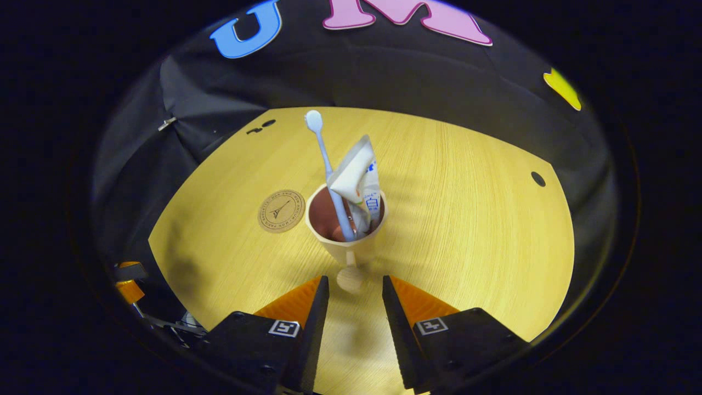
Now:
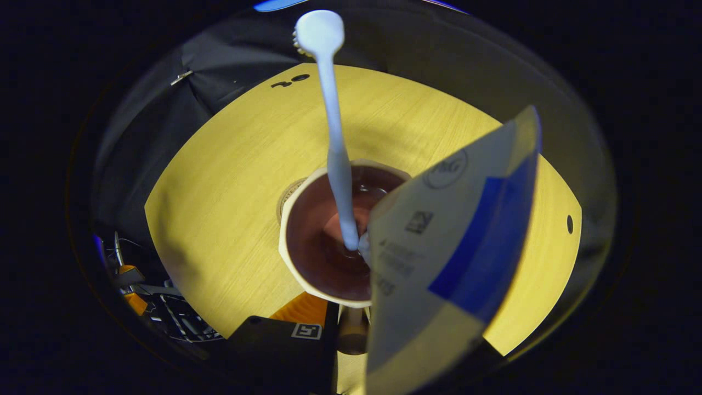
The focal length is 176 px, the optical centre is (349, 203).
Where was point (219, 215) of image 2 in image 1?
[216, 229]
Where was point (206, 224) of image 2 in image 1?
[205, 238]
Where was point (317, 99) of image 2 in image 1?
[283, 139]
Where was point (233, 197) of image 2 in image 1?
[226, 215]
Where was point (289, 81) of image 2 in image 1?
[260, 127]
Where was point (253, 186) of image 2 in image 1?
[240, 204]
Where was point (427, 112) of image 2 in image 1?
[365, 130]
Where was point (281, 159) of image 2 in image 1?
[259, 184]
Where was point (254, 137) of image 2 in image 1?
[238, 172]
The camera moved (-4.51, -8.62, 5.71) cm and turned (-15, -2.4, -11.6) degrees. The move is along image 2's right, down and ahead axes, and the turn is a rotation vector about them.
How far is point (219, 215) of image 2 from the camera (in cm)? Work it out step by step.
Same point in image 1: (216, 229)
Lens distortion: too large to triangulate
Depth ≈ 21.7 cm
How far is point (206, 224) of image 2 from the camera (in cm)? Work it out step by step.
Same point in image 1: (205, 238)
Lens distortion: too large to triangulate
Depth ≈ 21.3 cm
